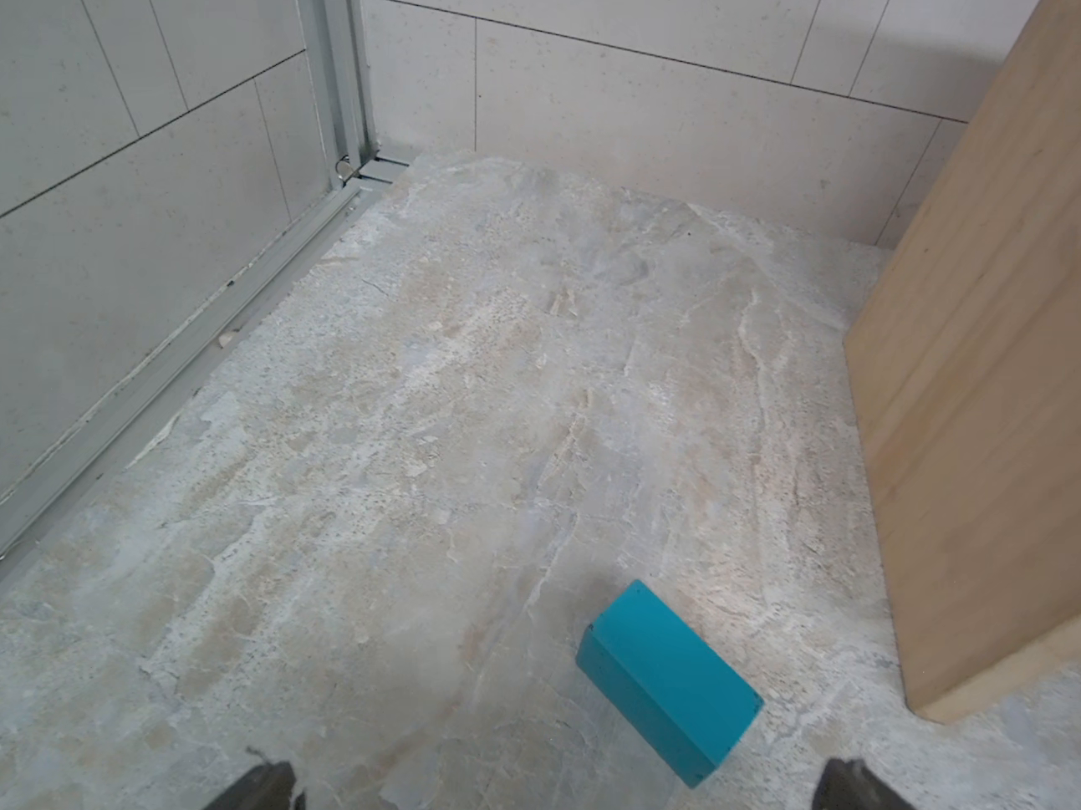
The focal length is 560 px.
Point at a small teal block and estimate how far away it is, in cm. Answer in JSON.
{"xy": [667, 680], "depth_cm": 16.2}
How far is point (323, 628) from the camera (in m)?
0.184
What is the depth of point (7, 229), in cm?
22.2
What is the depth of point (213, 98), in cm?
30.0
